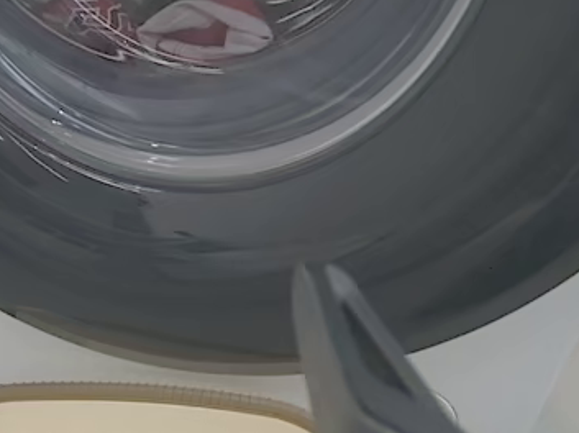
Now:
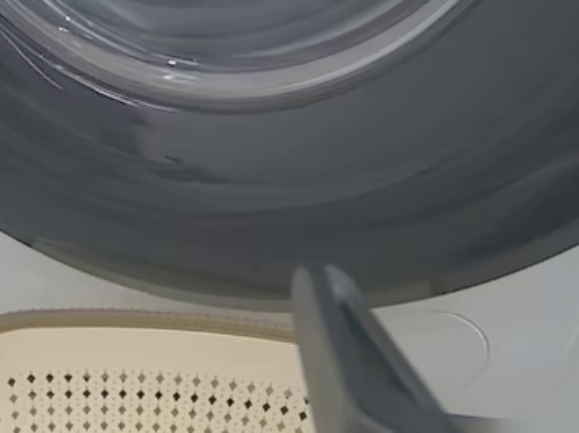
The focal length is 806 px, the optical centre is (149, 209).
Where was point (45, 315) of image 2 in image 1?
[28, 389]
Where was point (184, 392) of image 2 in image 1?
out of view
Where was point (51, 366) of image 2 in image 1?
out of view
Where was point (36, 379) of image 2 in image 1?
out of view
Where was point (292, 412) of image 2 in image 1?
out of view
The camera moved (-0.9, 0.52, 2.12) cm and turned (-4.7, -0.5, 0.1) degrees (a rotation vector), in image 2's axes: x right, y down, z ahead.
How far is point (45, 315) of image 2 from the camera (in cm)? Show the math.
Match in image 1: (28, 389)
Lens distortion: small
Without the rotation = (28, 389) rotated by (4.7, 0.5, -0.1) degrees = (37, 321)
Parallax in x = 37 - 45 = -8 px, too small to triangulate
Estimated depth ≈ 50.7 cm
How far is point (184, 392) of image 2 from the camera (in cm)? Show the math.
Match in image 1: out of view, so can't triangulate
Estimated depth ≈ 53.8 cm
